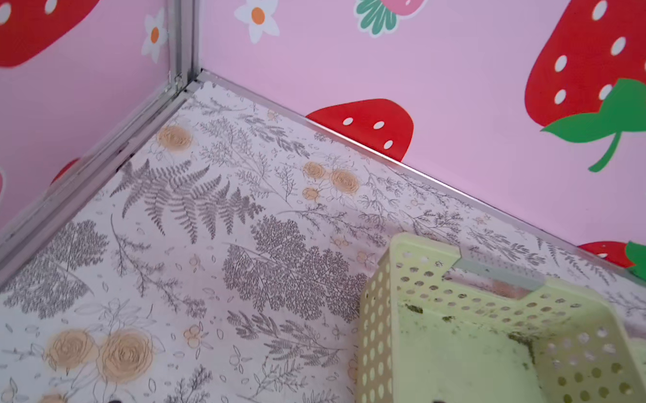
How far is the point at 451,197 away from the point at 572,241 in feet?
0.680

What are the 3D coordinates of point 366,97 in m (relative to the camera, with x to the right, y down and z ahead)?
(0.055, -0.131, 0.473)

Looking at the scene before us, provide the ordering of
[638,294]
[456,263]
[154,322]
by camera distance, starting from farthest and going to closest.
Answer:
[638,294], [456,263], [154,322]

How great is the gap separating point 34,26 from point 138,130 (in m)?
0.144

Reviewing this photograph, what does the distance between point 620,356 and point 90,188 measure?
49.3 cm

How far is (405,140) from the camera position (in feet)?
1.644

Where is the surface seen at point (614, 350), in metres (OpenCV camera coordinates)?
(0.234, 0.116, 0.292)

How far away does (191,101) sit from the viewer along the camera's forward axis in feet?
1.385

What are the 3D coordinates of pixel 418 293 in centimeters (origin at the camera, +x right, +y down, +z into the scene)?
(9.1, 8.6, 32.6)

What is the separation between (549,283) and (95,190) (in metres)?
0.428

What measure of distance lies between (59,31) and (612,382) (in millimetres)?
544

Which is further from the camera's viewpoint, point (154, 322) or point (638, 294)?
point (638, 294)

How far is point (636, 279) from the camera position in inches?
20.68

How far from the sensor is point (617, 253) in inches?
20.78

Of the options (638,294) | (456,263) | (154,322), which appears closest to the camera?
(154,322)

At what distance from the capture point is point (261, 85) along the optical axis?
19.59 inches

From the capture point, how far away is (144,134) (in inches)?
14.68

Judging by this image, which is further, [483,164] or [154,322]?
[483,164]

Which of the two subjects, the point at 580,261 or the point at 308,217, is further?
the point at 580,261

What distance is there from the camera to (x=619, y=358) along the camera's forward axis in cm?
28.7

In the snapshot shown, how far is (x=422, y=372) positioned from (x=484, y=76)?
0.324m

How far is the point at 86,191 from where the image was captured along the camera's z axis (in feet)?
0.998

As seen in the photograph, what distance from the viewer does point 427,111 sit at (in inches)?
18.42
